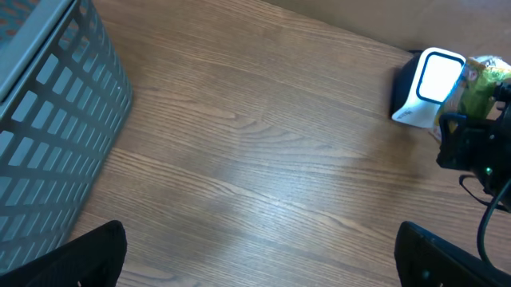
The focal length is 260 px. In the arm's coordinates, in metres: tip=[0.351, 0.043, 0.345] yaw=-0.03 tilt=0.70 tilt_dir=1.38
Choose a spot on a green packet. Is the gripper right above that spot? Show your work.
Green packet: pixel (481, 84)
Where the gripper would land: (226, 213)
Offset right in the image ≈ 0.318 m
Offset up in the image ≈ 0.170 m
Image right, in the arm's axes = (cos(yaw), sin(yaw)) = (cos(-0.03), sin(-0.03)) = (1.000, -0.030)
Image up, in the arm's axes = (-sin(yaw), cos(yaw)) = (0.030, 1.000)
Move = offset right × image right + offset up × image up = 0.318 × (1.000, -0.030) + 0.170 × (0.030, 1.000) = (0.323, 0.160) m
New position = tip + move = (0.351, 0.043) + (0.323, 0.160) = (0.674, 0.203) m
Length of the move = √(0.323² + 0.160²) = 0.360 m
Lined up (within 0.02 m)? 0.360 ≥ 0.02, so no
